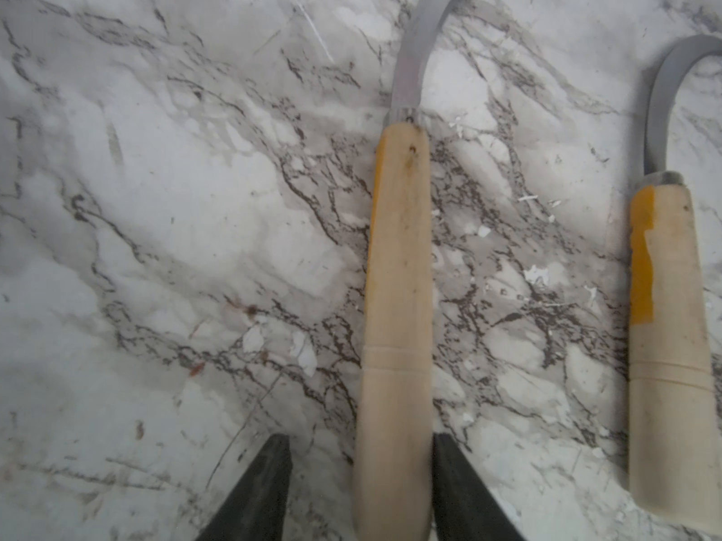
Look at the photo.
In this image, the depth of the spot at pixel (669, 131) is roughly 7.0 in.
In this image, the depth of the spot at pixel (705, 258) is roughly 6.4 in.
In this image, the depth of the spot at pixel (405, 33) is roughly 6.0 in.
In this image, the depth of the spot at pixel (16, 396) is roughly 3.4 in.
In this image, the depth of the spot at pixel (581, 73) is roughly 6.8 in.
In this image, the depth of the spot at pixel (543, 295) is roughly 5.3 in.
